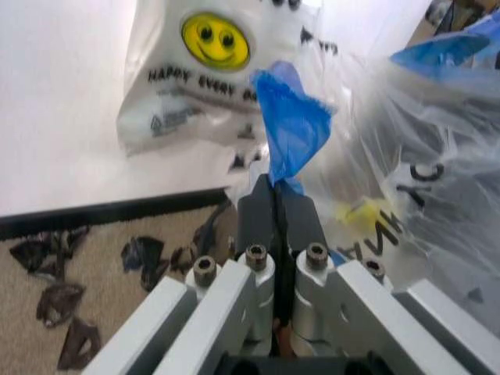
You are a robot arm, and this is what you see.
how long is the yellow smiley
~110 mm
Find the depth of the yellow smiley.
~402 mm
